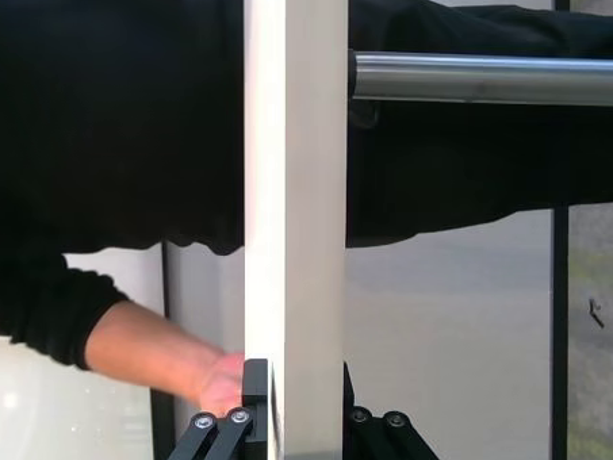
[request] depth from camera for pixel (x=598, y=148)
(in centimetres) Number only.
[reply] 75.6
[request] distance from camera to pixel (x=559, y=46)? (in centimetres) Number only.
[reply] 72.1
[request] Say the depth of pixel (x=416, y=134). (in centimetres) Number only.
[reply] 67.6
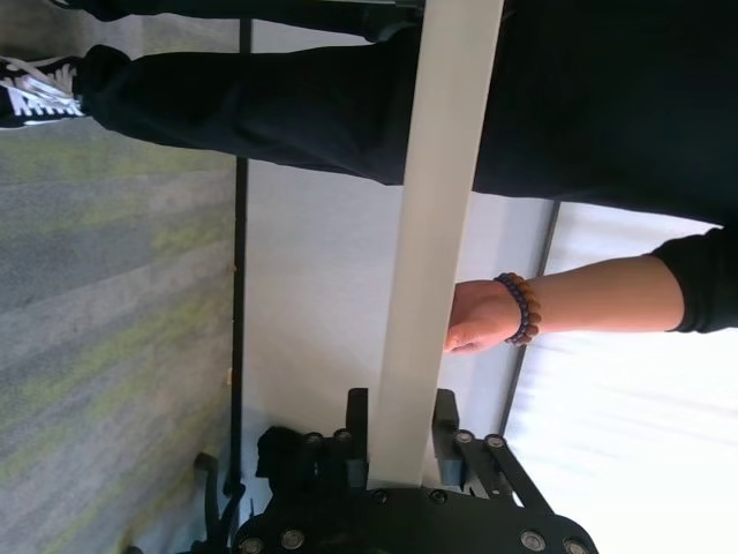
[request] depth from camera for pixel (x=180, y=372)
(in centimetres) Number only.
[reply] 139.1
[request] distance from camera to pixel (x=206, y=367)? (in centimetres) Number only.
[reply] 153.5
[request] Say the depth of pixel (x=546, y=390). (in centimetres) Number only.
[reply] 140.1
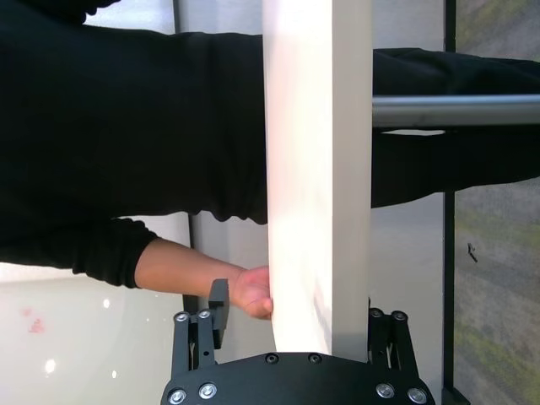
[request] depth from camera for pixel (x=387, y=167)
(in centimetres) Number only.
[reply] 65.1
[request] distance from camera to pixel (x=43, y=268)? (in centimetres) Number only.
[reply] 111.9
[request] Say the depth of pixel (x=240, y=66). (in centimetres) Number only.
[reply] 55.9
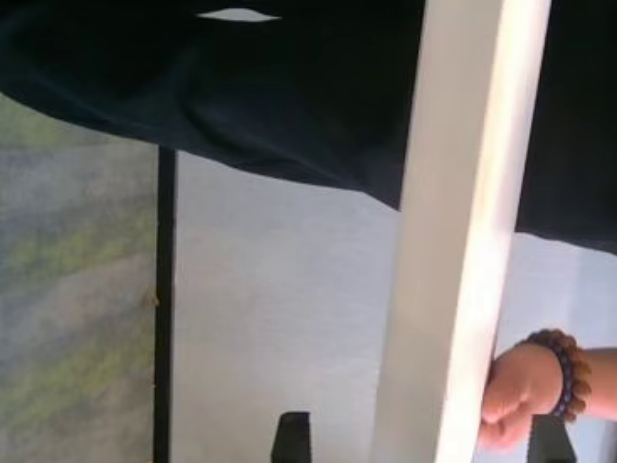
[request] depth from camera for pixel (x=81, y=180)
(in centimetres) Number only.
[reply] 122.4
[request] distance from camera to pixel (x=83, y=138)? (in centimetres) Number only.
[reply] 121.5
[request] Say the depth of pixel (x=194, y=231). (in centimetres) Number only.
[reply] 143.7
